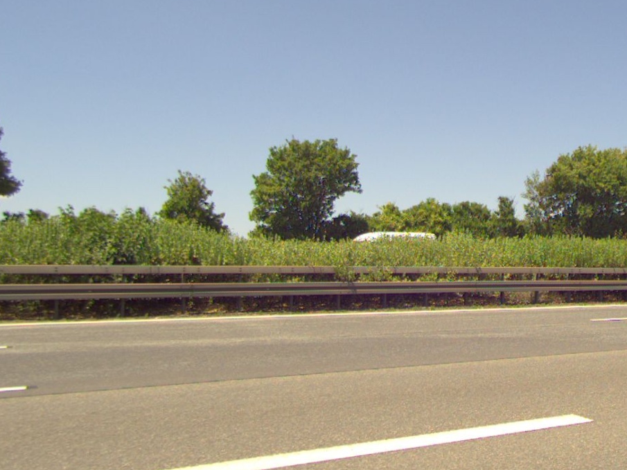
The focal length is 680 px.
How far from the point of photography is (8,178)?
3847 centimetres

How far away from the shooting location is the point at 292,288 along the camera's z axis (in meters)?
17.7

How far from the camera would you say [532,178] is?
4978 cm

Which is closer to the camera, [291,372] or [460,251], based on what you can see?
[291,372]

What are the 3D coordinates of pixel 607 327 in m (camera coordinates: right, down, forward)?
(6.07, 1.82, 13.28)

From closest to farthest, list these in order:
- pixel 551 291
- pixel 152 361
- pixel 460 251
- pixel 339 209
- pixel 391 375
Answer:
pixel 391 375, pixel 152 361, pixel 460 251, pixel 551 291, pixel 339 209

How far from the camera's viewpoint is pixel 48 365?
945 cm

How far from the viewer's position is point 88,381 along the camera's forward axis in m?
8.28

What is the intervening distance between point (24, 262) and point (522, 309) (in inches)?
457

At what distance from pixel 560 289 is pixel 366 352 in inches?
550

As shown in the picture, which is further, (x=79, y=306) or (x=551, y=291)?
(x=551, y=291)

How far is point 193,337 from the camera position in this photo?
39.8 ft

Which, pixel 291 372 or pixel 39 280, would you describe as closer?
pixel 291 372

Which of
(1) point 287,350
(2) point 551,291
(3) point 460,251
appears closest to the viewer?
(1) point 287,350

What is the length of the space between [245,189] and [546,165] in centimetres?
2405

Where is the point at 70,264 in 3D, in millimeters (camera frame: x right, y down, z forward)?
(-5211, 620, 16102)

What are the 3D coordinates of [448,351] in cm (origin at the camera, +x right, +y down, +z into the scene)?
(207, 171, 1022)

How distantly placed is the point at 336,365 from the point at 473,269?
11.8 m

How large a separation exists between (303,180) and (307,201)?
1.23 meters

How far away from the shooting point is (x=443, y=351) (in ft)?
33.6

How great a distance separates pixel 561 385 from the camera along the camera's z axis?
24.3ft

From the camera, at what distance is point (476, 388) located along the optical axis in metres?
7.50

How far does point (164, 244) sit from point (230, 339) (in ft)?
19.9
